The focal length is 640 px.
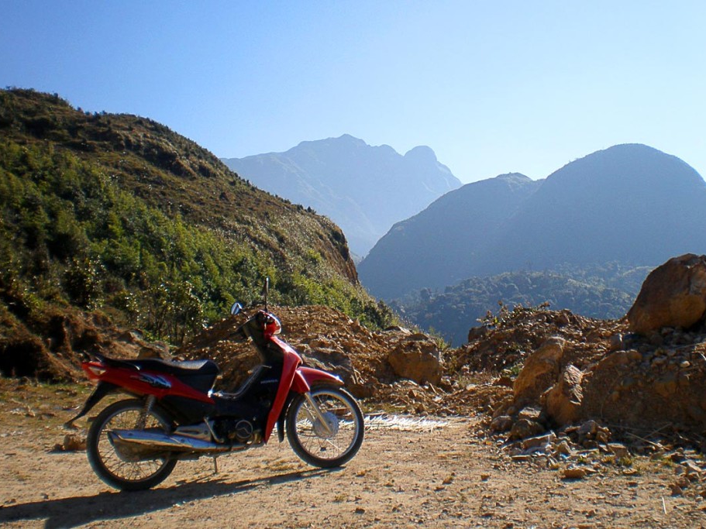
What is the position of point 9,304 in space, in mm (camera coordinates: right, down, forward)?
(-6162, 725, 11727)

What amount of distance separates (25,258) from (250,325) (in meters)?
17.0

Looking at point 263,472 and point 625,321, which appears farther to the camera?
point 625,321

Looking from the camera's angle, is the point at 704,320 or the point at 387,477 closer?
the point at 387,477

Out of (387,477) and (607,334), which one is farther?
(607,334)

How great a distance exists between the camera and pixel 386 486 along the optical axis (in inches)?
175

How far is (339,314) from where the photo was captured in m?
13.1

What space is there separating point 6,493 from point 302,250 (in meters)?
35.8

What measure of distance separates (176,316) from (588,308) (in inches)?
1804

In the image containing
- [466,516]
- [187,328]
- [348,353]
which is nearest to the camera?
[466,516]

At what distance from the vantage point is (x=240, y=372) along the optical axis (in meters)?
9.23

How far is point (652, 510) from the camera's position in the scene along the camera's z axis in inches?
144

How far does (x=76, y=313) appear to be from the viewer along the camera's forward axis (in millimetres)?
13339

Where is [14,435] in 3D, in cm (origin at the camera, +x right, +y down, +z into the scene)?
(-360, 182, 695)

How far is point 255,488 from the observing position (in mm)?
4605

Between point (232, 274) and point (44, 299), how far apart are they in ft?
49.3

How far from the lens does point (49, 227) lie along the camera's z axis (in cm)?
2256

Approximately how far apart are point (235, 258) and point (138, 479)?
26652 mm

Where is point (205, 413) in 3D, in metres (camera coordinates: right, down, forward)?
(-1.10, 1.12, 4.84)

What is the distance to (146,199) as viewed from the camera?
3373 centimetres

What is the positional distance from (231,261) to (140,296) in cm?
883

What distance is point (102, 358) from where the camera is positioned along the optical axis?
15.7 ft

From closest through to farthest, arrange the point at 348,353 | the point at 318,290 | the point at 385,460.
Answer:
the point at 385,460 < the point at 348,353 < the point at 318,290
